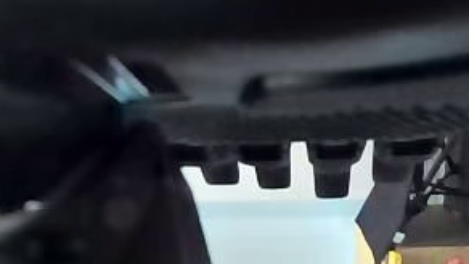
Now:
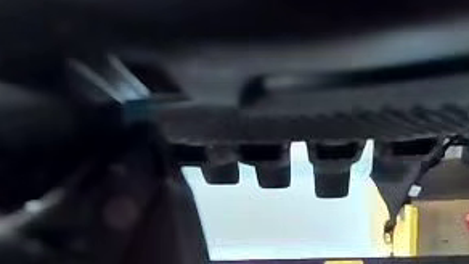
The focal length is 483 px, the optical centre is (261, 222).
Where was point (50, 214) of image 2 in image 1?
on the gripper
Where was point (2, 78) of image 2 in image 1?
on the gripper
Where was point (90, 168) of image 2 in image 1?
on the gripper
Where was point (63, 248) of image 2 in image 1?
on the gripper
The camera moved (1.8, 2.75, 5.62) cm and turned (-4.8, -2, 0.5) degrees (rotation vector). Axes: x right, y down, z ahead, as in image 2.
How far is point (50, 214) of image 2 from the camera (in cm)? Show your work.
In image 1: it moves with the camera, so can't triangulate
Depth ≈ 4.9 cm
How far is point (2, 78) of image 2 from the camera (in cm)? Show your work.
In image 1: it moves with the camera, so can't triangulate
Depth ≈ 5.7 cm
